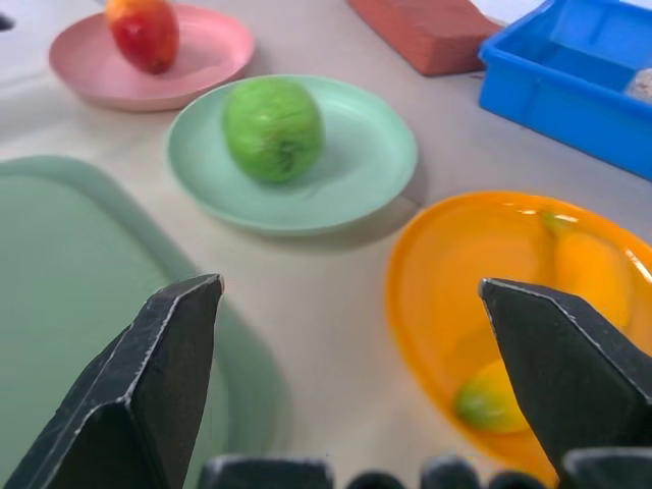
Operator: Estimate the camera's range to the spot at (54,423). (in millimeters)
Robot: 55 millimetres
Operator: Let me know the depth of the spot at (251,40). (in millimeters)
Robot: 422 millimetres
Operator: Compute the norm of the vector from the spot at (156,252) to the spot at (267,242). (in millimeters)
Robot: 71 millimetres
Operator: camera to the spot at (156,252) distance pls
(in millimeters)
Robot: 259 millimetres
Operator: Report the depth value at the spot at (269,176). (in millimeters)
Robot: 294 millimetres
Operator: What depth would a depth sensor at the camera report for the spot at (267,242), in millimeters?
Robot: 271 millimetres
